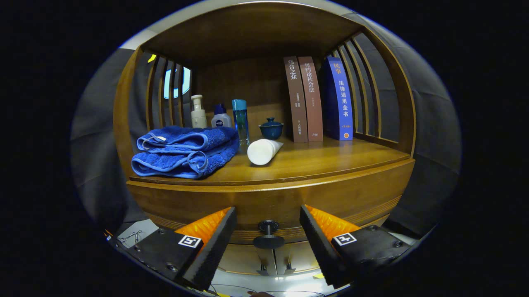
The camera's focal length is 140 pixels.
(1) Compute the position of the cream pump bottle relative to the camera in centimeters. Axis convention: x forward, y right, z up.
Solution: [33.0, -19.5, 13.5]
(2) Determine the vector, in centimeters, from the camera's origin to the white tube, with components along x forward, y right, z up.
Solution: [17.8, -0.6, 0.4]
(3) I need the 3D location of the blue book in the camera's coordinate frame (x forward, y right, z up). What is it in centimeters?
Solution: [26.9, 17.4, 15.2]
